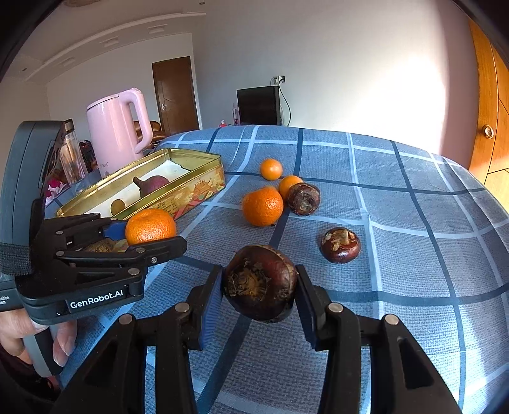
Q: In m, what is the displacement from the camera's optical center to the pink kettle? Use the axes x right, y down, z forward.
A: (-0.346, -0.194, 0.350)
